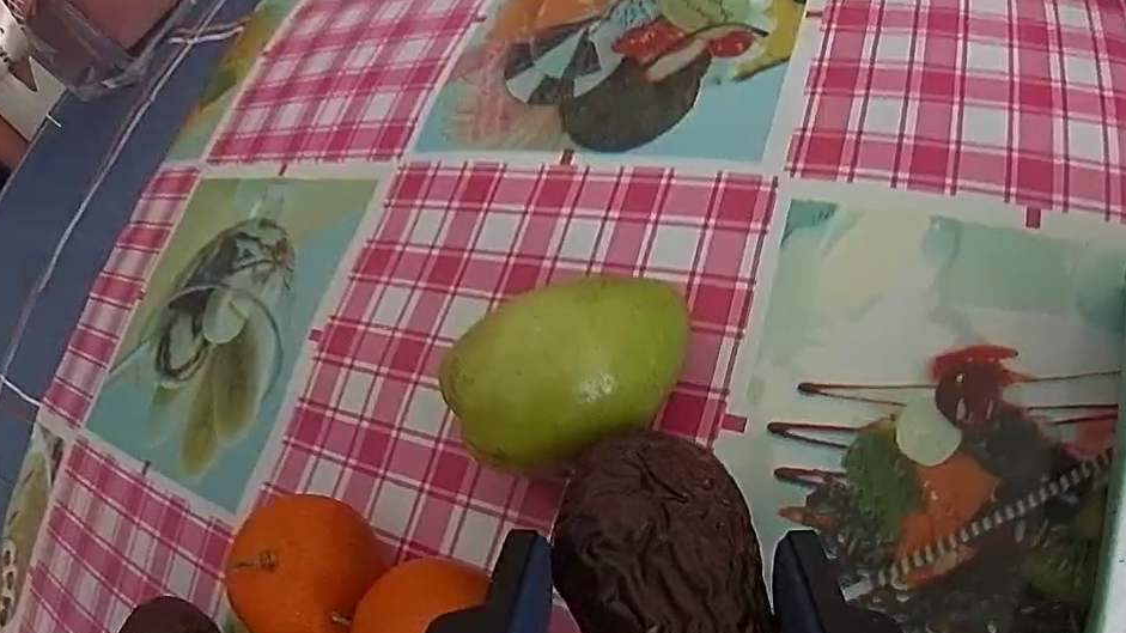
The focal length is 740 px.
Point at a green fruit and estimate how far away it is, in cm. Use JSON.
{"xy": [568, 364], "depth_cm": 13.7}
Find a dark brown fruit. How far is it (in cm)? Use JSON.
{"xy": [655, 542], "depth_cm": 11.9}
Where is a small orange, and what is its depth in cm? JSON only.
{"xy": [302, 558], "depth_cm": 13.9}
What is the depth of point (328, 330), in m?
0.20
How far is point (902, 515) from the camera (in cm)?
13.9
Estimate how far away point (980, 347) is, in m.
0.15
